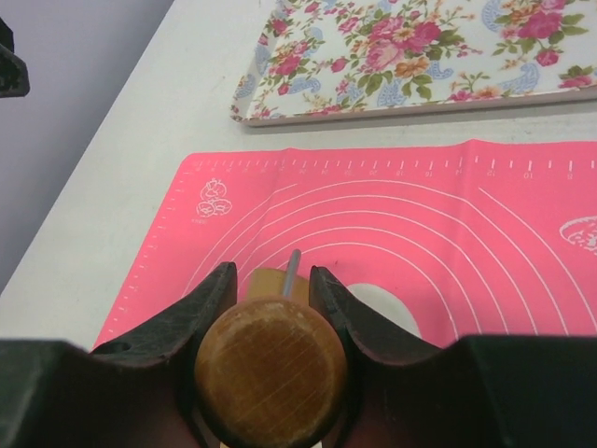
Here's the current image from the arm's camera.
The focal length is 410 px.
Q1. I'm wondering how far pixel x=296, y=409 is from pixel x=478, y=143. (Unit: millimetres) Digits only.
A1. 228

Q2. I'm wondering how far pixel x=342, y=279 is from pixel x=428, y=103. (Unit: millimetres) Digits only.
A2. 131

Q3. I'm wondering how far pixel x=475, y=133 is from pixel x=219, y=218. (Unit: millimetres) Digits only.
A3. 199

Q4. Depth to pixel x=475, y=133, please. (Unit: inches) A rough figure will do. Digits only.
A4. 10

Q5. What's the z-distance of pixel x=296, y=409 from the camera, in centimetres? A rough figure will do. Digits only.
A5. 7

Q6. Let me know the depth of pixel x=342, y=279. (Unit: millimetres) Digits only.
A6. 256

